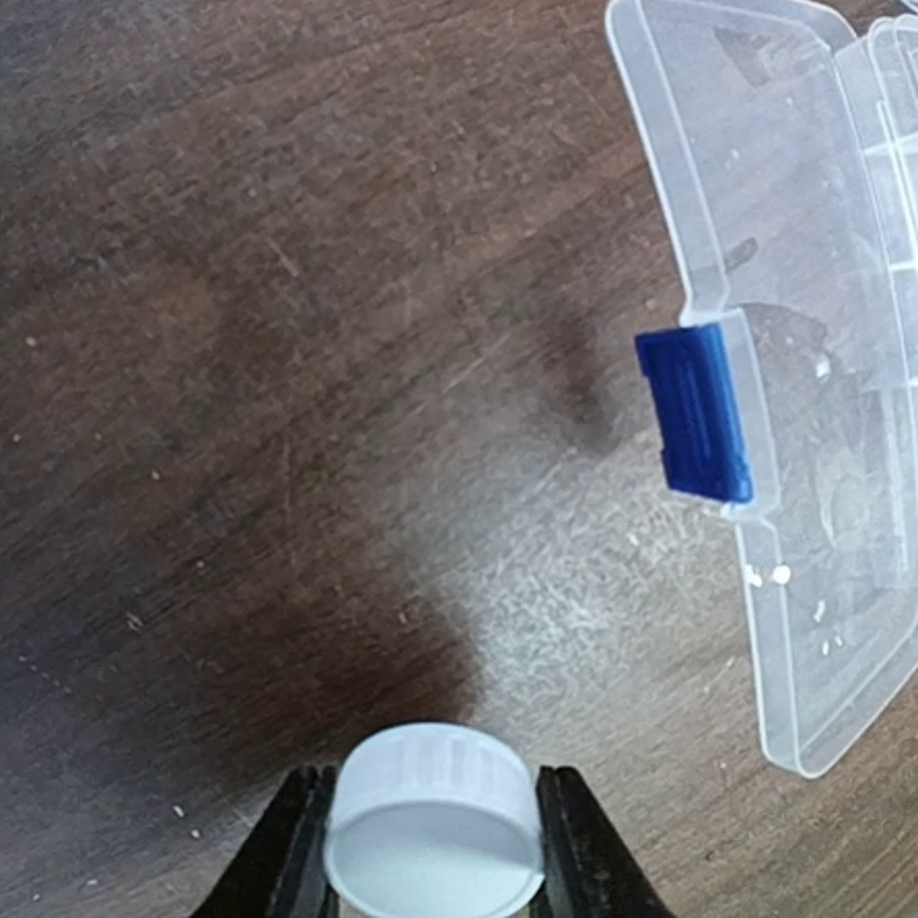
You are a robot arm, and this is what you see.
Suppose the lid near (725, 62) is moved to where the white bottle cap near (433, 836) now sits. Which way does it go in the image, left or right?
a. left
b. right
a.

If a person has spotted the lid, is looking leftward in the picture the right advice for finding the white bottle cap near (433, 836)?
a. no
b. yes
b.

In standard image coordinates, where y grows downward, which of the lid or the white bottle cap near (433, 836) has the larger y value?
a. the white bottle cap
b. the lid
a.

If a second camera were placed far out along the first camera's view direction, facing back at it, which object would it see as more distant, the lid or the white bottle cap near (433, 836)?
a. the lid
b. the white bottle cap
b.

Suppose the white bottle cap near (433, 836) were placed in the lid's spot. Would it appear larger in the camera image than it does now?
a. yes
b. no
b.

